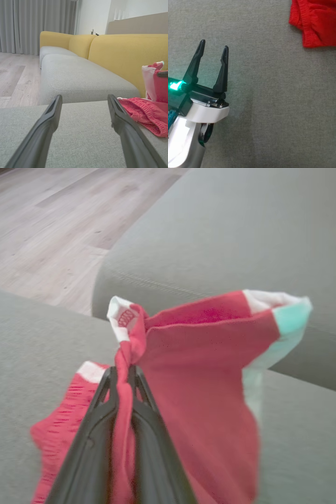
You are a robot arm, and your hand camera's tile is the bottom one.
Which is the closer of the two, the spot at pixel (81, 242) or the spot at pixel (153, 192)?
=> The spot at pixel (81, 242).
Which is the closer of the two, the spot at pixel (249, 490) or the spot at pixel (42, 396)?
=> The spot at pixel (249, 490).
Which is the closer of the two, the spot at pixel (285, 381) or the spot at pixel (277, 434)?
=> The spot at pixel (277, 434).
